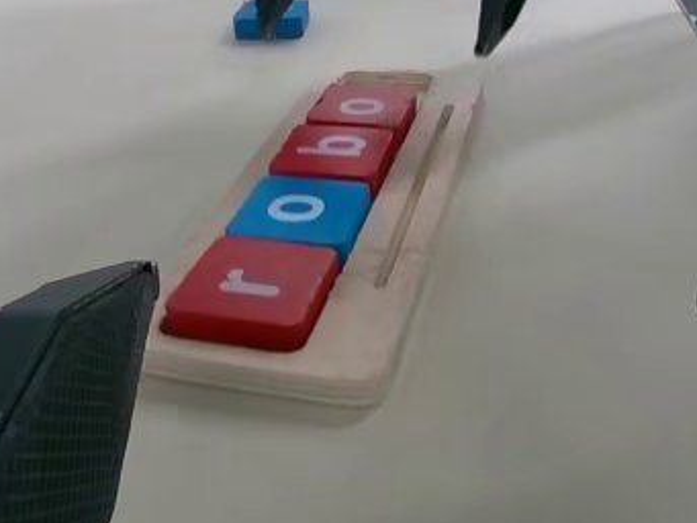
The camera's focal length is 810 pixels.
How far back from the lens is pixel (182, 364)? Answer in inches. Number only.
5.8
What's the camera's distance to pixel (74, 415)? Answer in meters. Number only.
0.070
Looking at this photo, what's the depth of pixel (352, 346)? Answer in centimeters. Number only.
14.8
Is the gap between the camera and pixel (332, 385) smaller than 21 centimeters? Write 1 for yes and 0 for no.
1
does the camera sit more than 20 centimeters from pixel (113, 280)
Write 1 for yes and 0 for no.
0
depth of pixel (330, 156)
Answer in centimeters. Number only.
20.7
